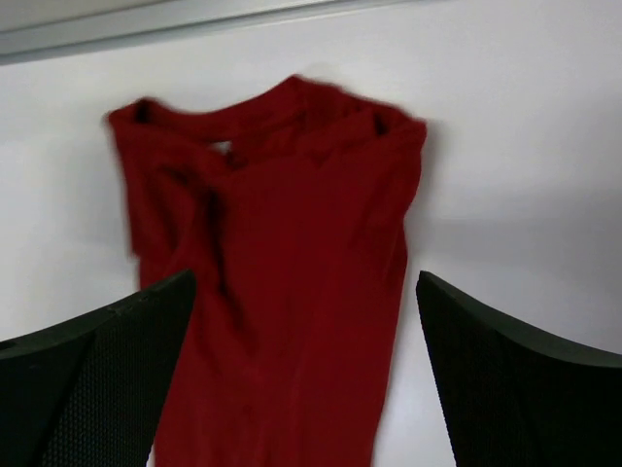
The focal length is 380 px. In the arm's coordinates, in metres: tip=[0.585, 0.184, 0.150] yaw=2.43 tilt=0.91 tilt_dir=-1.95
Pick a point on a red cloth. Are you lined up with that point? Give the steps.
Red cloth: at (286, 223)
Where the gripper would land, going straight down: (377, 255)
Offset right in the picture ≈ -0.066 m
Offset up in the picture ≈ 0.021 m
Picture right, in the arm's axes = (cos(yaw), sin(yaw)) = (cos(2.43), sin(2.43)) = (-0.757, 0.653)
Picture up, in the arm's axes = (-sin(yaw), cos(yaw)) = (-0.653, -0.757)
Move = offset right · picture right + offset up · picture up = -0.066 · (-0.757, 0.653) + 0.021 · (-0.653, -0.757) = (0.036, -0.059) m
New position = tip + move = (0.585, 0.184) + (0.036, -0.059) = (0.621, 0.125) m
Length of the move = √(0.036² + (-0.059)²) = 0.069 m
Lined up (within 0.02 m)? 0.069 ≥ 0.02, so no
